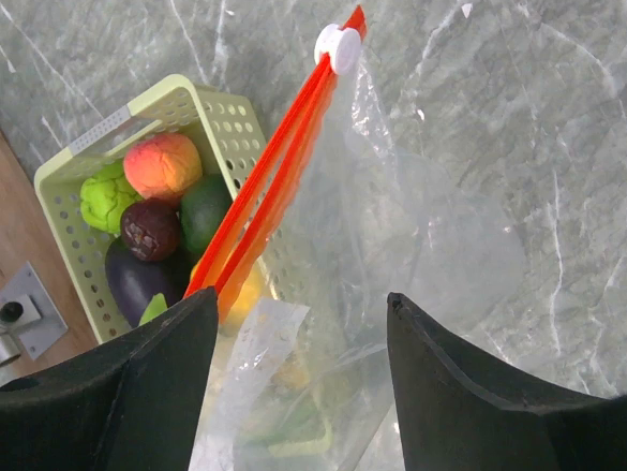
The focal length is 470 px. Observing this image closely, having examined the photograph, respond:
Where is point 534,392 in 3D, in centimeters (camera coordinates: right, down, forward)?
(3.3, 2.4, 6.9)

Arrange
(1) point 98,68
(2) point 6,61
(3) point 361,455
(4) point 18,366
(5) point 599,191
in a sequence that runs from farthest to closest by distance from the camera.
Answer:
(4) point 18,366 > (2) point 6,61 > (1) point 98,68 > (3) point 361,455 > (5) point 599,191

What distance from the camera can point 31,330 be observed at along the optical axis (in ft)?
1.94

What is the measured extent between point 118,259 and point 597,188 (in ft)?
1.25

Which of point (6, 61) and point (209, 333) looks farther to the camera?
point (6, 61)

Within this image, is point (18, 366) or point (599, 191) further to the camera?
point (18, 366)

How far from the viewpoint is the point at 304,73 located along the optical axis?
37.6cm

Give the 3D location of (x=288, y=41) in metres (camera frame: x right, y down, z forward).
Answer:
(-0.020, -0.157, 0.377)

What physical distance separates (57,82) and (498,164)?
0.46 m

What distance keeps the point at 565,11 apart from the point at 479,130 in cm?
8.7

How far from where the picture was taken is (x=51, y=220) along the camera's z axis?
425mm

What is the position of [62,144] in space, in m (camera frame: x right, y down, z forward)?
(-0.280, -0.102, 0.520)

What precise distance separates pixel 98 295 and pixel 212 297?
0.34m

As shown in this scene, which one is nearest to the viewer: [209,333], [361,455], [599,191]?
[209,333]

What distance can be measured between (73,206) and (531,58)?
0.41m

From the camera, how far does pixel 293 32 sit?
373mm

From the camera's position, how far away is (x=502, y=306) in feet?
1.13

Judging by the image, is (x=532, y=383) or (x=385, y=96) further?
(x=385, y=96)

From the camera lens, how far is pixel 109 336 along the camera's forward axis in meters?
0.44

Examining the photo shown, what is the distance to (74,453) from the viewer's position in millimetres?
63

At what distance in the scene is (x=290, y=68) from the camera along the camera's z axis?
38.0 cm

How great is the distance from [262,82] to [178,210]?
0.427ft

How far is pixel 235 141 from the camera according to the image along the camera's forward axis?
355mm
